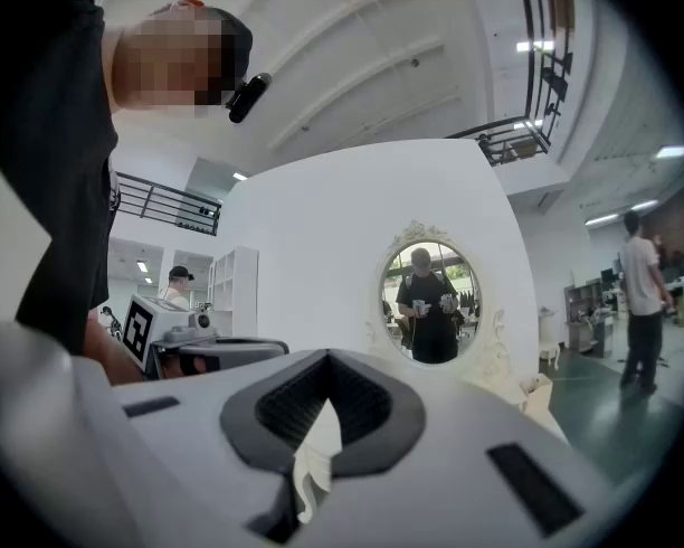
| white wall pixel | (319, 242) |
